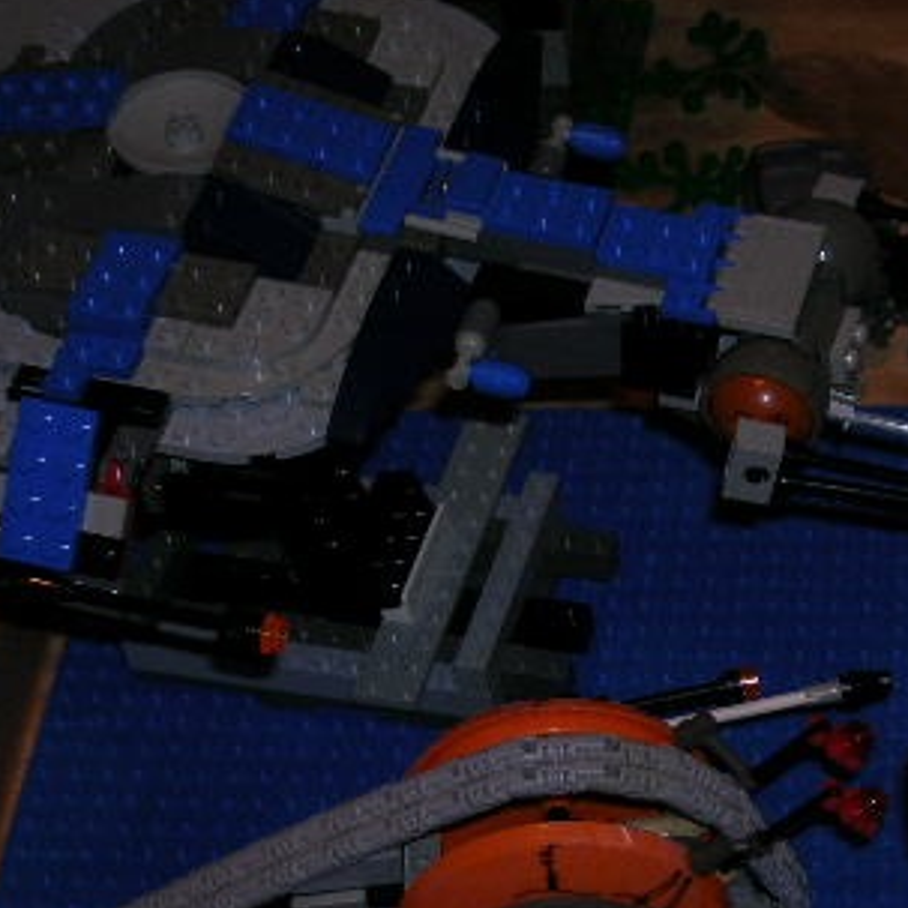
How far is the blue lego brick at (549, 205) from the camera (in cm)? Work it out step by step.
Edges: (489, 201), (605, 225)
Real size: about 2.4 cm
Size in pixels = sqrt((605 - 489)^2 + (225 - 201)^2) = 118 px
Focal length: about 2770 px
Depth = focal length * real size / size in pixels = 2770 * 2.4 / 118 = 56.3 cm
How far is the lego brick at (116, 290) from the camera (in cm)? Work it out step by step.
Edges: (142, 233), (101, 332)
Real size: about 2.2 cm
Size in pixels = sqrt((142 - 101)^2 + (332 - 233)^2) = 107 px
Depth = focal length * real size / size in pixels = 2770 * 2.2 / 107 = 57.0 cm
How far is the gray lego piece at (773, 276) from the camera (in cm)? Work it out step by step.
Edges: (786, 217), (745, 333)
Real size: about 2.5 cm
Size in pixels = sqrt((786 - 745)^2 + (333 - 217)^2) = 123 px
Depth = focal length * real size / size in pixels = 2770 * 2.5 / 123 = 56.3 cm
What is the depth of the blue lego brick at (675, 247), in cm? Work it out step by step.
Edges: (598, 241), (726, 247)
Real size: about 2.6 cm
Size in pixels = sqrt((726 - 598)^2 + (247 - 241)^2) = 128 px
Depth = focal length * real size / size in pixels = 2770 * 2.6 / 128 = 56.3 cm
